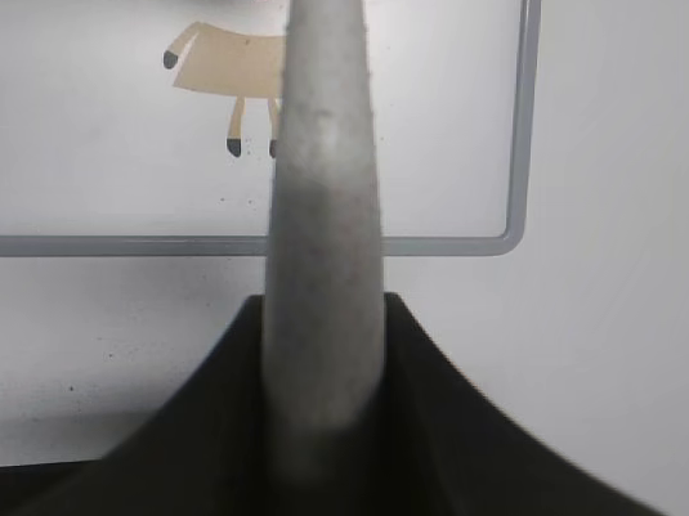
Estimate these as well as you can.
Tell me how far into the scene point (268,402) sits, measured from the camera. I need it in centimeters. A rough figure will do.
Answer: 9 cm
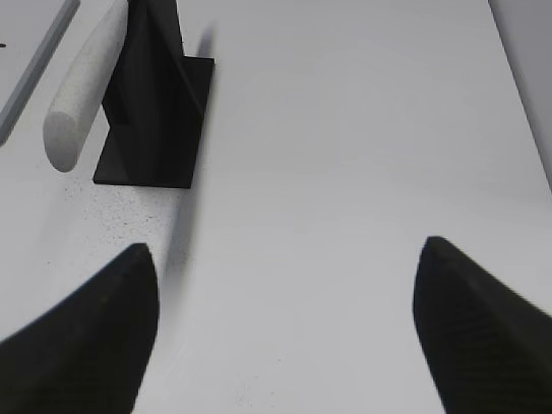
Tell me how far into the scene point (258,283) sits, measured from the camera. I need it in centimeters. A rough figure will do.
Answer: 37 cm
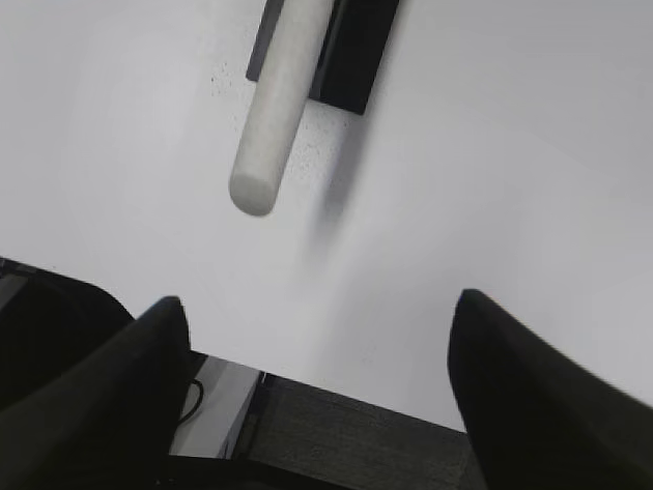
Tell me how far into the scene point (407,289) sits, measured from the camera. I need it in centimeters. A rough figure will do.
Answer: 35 cm
